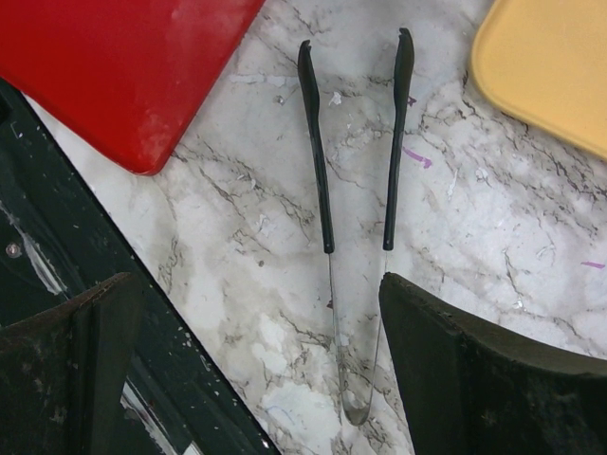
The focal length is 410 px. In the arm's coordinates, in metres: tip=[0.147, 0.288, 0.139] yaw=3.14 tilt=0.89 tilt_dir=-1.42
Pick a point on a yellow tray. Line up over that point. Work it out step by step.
Yellow tray: at (571, 62)
Spot straight below the gripper: (304, 258)
Gap right in the image ≈ 0.158 m
Gap up in the image ≈ 0.114 m
Image right, in the arm's axes = (cos(yaw), sin(yaw)) = (cos(3.14), sin(3.14)) = (-1.000, 0.002)
Image up, in the arm's axes = (-sin(yaw), cos(yaw)) = (-0.002, -1.000)
Move = gap right × image right + gap up × image up = 0.158 × (-1.000, 0.002) + 0.114 × (-0.002, -1.000) = (-0.158, -0.114) m
New position = tip + move = (0.147, 0.288) + (-0.158, -0.114) = (-0.011, 0.174) m
Distance to move = √((-0.158)² + (-0.114)²) = 0.195 m
Already lined up (within 0.02 m)? 0.195 ≥ 0.02, so no
